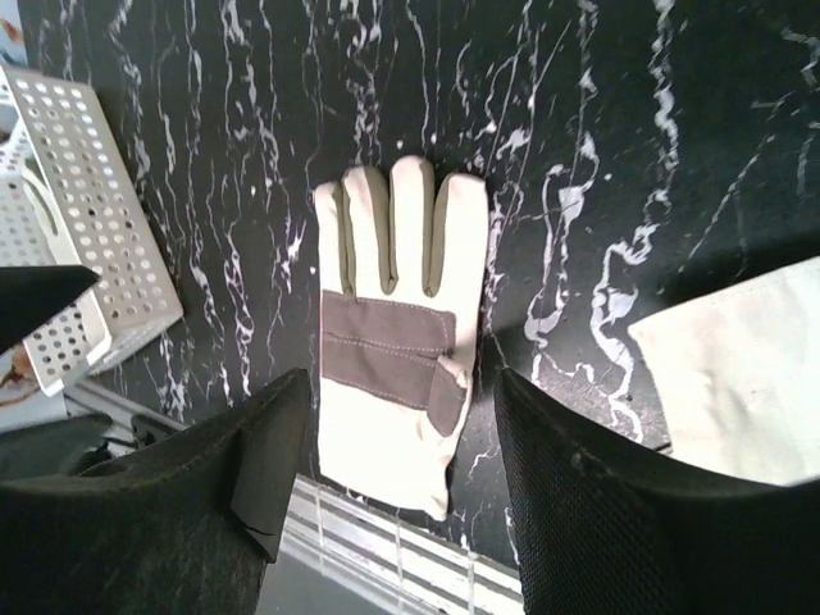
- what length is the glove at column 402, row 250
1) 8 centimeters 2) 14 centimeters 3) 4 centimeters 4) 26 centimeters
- 4) 26 centimeters
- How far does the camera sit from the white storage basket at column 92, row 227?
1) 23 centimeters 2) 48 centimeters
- 2) 48 centimeters
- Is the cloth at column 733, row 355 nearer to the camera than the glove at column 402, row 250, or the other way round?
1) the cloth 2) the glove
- 1) the cloth
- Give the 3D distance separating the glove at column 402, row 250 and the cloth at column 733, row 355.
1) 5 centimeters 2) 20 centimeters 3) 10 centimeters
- 2) 20 centimeters
